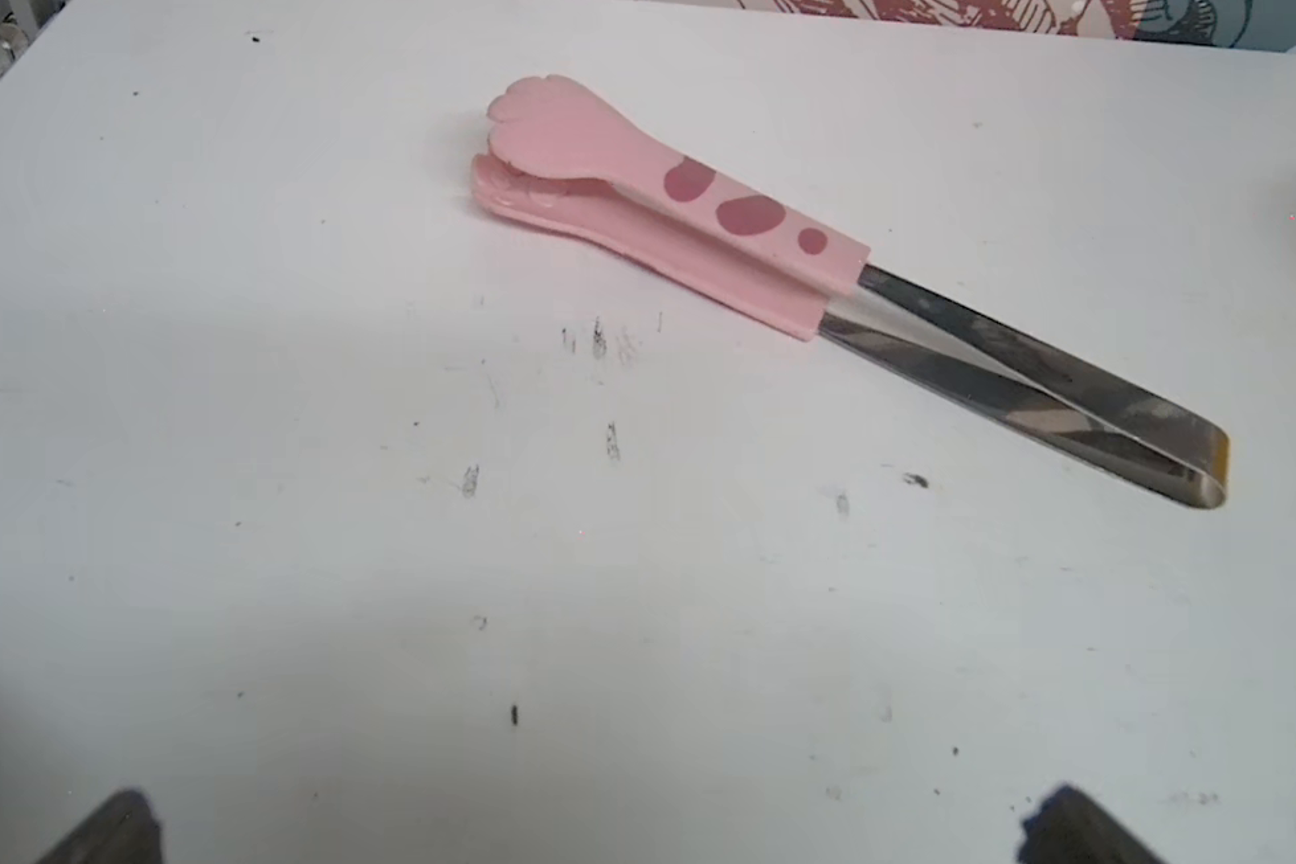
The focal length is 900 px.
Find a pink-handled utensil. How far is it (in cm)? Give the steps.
Location: (573, 172)
Endpoints: (492, 129), (1226, 438)
Apparent span = sqrt((1226 - 492)**2 + (438 - 129)**2) = 796 px
Actual span ~ 22.5 cm
Distance = focal length * actual span / apparent span = 900 * 22.5 / 796 = 25.4 cm
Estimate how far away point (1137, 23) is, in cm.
44.8
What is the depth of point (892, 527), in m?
0.23
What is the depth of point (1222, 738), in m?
0.20
